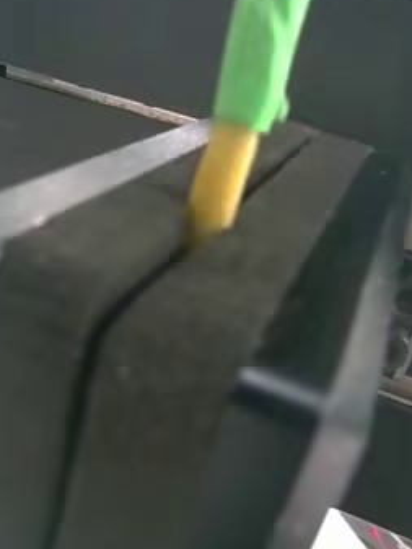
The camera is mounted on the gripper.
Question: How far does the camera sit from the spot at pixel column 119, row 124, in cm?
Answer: 9

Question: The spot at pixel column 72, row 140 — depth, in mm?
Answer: 96

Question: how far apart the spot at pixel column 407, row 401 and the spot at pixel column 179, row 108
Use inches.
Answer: 2

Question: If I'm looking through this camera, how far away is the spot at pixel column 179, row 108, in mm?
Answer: 87

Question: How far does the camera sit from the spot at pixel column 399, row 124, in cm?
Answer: 8

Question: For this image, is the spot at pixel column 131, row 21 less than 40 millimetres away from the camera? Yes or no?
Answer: no

